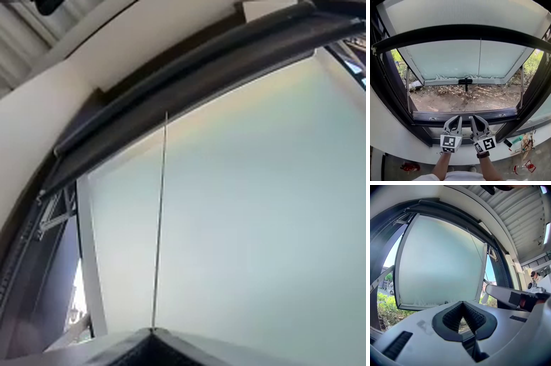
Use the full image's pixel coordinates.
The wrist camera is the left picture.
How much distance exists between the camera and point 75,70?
109.2cm

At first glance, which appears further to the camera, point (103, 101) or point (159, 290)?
point (103, 101)

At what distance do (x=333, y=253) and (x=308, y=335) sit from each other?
155mm

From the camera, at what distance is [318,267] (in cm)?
34.5

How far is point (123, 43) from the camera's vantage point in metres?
1.07

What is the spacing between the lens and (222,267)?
41.4 centimetres

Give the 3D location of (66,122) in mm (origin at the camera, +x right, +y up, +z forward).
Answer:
(-487, 272, 836)

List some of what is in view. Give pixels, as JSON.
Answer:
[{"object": "cord", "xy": [159, 227]}]

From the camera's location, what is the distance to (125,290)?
47.7 centimetres

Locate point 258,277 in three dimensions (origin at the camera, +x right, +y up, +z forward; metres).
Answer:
(0.150, -0.176, 0.380)

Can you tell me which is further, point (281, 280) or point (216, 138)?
point (216, 138)

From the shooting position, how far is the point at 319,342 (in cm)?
28.7

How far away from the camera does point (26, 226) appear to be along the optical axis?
0.42 metres

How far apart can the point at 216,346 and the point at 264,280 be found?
0.540 feet

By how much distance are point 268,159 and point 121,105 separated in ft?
1.29

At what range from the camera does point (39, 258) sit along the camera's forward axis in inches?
16.40

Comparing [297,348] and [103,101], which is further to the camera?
[103,101]

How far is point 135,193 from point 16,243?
0.32 metres
